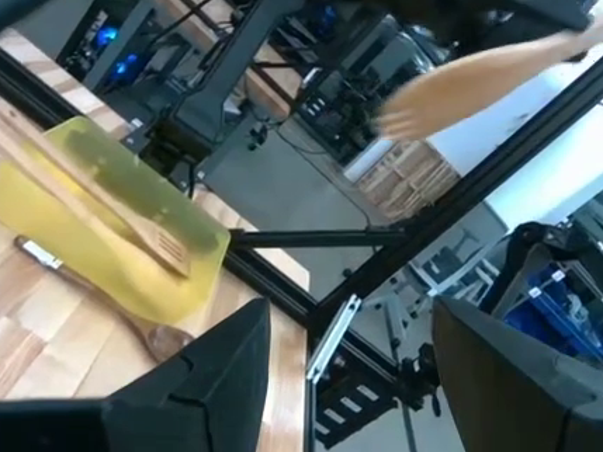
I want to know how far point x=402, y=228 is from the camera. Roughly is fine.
69 cm.
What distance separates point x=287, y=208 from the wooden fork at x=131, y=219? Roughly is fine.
299 cm.
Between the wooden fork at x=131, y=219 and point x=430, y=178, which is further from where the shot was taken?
Point x=430, y=178.
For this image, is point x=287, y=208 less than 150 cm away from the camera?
No.
